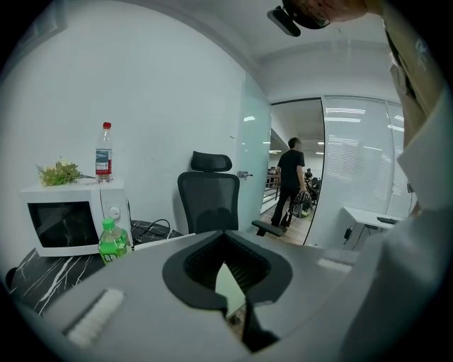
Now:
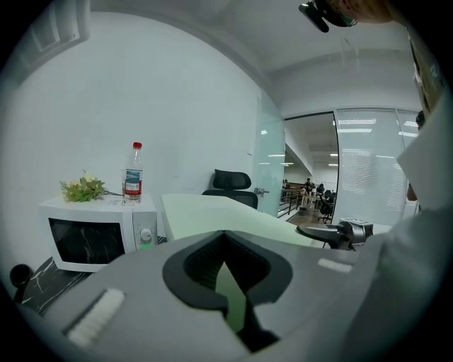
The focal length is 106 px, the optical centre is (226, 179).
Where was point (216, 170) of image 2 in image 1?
[194, 152]
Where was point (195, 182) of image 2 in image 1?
[173, 165]
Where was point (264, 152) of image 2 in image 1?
[249, 137]
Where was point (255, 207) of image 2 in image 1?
[237, 190]
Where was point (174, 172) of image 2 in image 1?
[150, 154]
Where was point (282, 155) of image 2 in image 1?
[268, 140]
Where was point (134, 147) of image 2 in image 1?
[104, 127]
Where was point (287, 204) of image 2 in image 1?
[273, 190]
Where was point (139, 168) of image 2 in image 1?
[108, 147]
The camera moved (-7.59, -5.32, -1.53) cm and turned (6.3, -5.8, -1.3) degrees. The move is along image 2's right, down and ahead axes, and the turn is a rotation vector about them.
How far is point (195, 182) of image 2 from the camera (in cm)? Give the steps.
In image 1: (173, 165)
Lens distortion: small
Without the rotation = (173, 165) rotated by (-6.3, 5.8, 1.3) degrees = (186, 176)
Parallax in x = 186 - 195 = -9 px, too small to triangulate
Estimated depth ≈ 76.2 cm
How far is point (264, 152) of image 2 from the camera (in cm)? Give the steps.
In image 1: (249, 137)
Lens distortion: small
Without the rotation = (249, 137) rotated by (-6.3, 5.8, 1.3) degrees = (260, 150)
Parallax in x = 260 - 264 = -4 px, too small to triangulate
Estimated depth ≈ 135.5 cm
